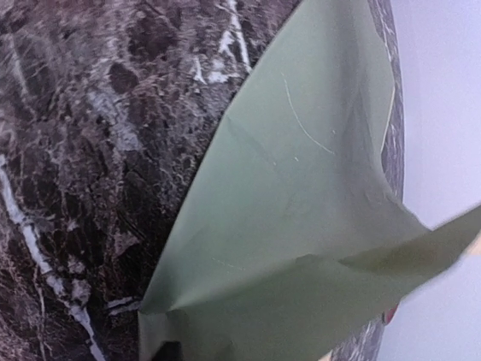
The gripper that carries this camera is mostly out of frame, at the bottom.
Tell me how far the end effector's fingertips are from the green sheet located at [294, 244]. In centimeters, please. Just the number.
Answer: 15.4
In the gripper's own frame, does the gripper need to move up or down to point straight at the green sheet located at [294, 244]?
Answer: down
